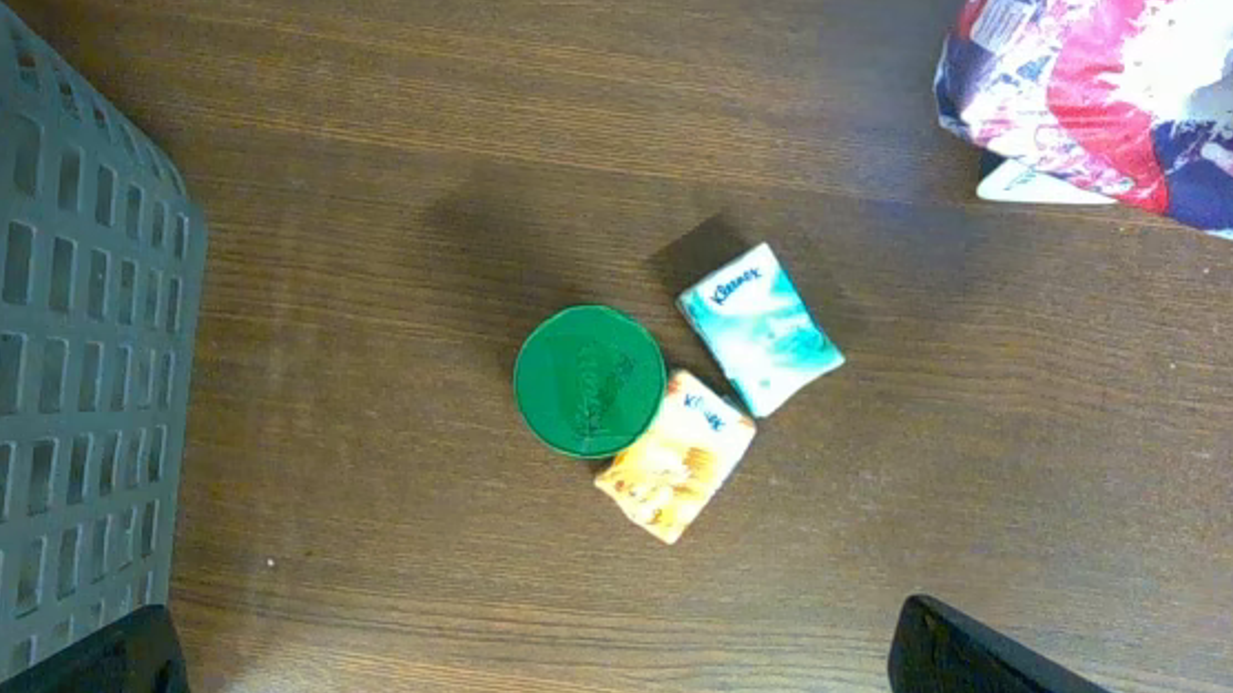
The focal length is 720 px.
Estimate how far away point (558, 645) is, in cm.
39.0
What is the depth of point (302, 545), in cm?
39.6
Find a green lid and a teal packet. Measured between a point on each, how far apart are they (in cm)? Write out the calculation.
Green lid: at (592, 377), depth ≈ 31.0 cm
Teal packet: at (744, 308), depth ≈ 36.1 cm
Gap in the image plane ≈ 8.8 cm
Depth gap = 36.1 − 31.0 = 5.1 cm
Straight-line distance = √(gap in the image plane² + depth gap²) = √(8.8² + 5.1²) = 10.2 cm
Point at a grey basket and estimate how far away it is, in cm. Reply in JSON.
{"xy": [21, 229], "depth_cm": 24.3}
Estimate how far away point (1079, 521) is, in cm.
38.3
